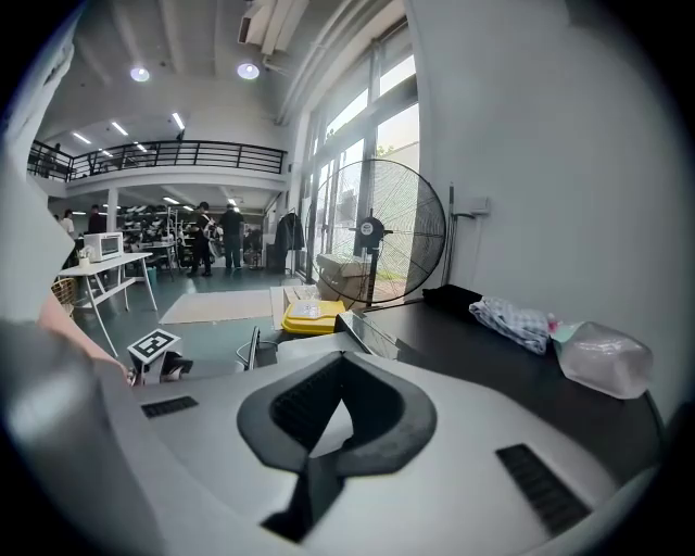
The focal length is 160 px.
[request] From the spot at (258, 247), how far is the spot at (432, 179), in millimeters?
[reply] about 5955 mm
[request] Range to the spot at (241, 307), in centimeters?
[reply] about 215 cm
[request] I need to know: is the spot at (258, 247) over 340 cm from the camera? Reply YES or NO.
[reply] YES
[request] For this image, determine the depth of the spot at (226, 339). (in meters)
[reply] about 1.42 m
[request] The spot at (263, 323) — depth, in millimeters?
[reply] about 1848 mm
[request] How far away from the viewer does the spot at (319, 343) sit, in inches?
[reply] about 10 in
